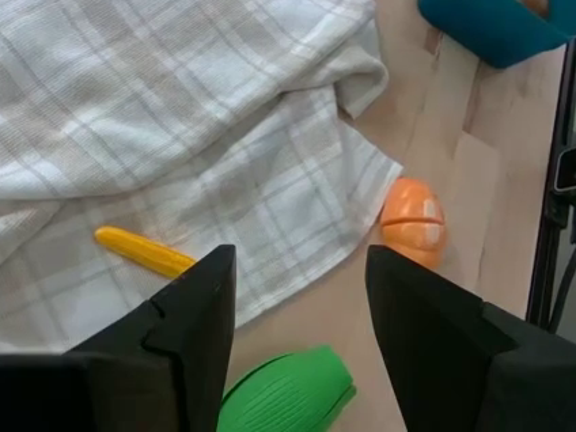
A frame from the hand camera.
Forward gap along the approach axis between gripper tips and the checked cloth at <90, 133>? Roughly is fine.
Approximately 6 inches.
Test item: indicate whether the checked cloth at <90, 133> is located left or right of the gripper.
Left.
